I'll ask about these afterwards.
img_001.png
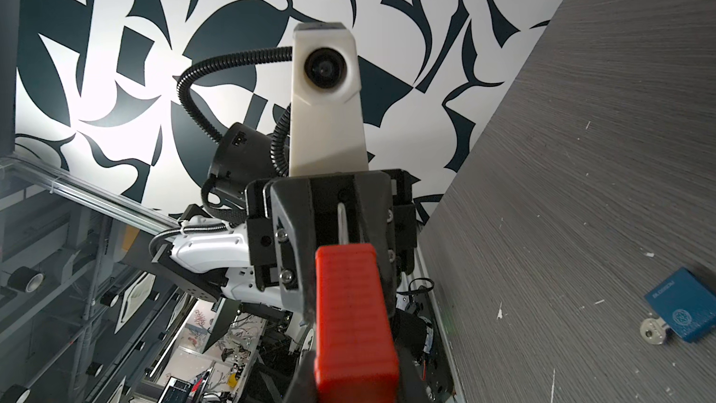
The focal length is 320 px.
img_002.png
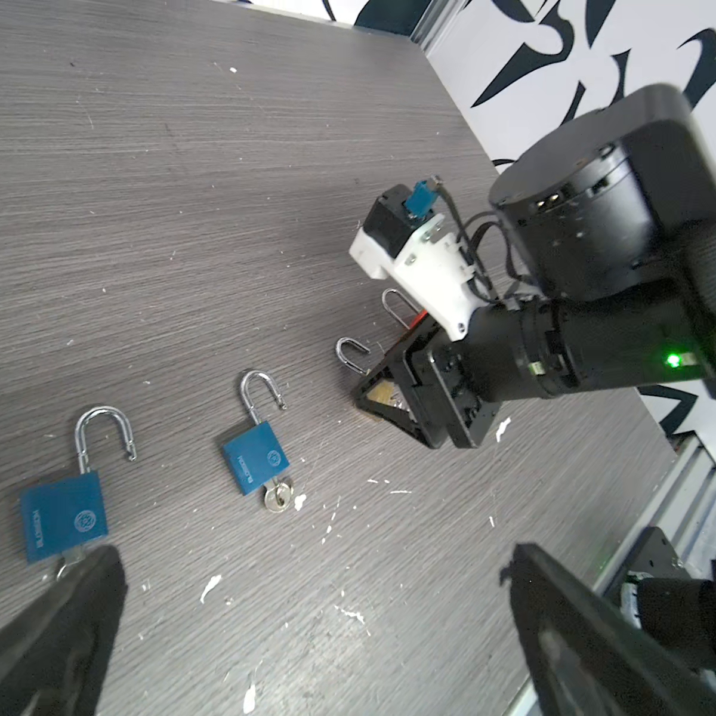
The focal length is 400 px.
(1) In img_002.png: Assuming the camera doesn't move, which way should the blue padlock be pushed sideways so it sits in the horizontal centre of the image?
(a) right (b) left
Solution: a
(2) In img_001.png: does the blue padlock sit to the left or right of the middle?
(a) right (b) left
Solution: a
